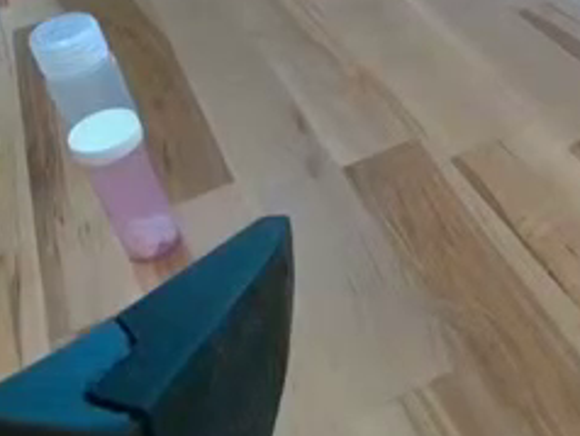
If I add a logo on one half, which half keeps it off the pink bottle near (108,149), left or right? right
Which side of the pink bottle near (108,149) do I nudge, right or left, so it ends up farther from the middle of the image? right
